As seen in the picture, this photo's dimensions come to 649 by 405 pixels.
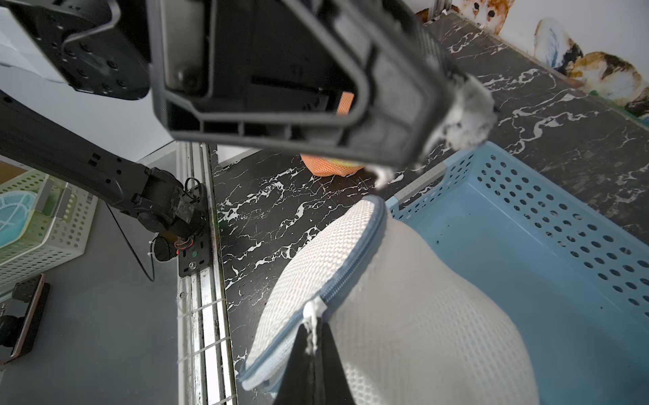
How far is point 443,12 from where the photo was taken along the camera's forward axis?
59.5cm

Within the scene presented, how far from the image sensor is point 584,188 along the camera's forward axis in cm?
32.8

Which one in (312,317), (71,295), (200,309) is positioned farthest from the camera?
(71,295)

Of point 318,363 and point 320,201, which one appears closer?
point 318,363

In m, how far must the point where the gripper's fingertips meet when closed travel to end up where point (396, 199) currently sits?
0.246

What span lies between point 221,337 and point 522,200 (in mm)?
488

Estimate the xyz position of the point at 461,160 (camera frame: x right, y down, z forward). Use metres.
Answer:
(0.204, -0.058, 0.316)

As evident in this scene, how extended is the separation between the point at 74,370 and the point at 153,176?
0.380m

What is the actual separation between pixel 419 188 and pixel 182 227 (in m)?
0.428

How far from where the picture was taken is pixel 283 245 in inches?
16.54

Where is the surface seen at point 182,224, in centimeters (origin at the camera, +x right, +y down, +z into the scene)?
(-25.6, 3.5, 44.0)

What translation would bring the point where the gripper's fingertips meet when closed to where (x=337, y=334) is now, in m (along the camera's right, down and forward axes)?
(0.009, 0.002, 0.005)

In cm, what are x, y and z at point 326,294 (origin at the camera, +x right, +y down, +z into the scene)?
(0.5, 3.7, 10.0)

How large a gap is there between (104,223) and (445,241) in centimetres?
78.0

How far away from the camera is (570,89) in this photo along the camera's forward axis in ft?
1.316

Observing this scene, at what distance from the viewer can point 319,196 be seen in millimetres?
445

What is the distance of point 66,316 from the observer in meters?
0.485

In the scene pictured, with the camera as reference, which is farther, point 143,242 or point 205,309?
point 143,242

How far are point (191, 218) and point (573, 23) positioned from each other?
30.31 inches

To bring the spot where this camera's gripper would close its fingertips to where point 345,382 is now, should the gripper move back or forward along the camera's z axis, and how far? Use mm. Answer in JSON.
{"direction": "back", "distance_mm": 33}

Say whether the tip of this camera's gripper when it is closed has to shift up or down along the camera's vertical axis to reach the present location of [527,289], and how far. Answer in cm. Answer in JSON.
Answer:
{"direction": "down", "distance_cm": 5.0}

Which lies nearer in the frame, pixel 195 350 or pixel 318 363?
pixel 318 363

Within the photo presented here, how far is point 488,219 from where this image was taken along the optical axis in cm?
34.0

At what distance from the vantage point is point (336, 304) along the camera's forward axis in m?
0.102

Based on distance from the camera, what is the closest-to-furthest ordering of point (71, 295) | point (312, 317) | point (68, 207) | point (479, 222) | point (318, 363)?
point (318, 363) → point (312, 317) → point (479, 222) → point (71, 295) → point (68, 207)

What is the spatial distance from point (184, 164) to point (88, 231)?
0.284m

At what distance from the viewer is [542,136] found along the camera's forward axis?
14.88 inches
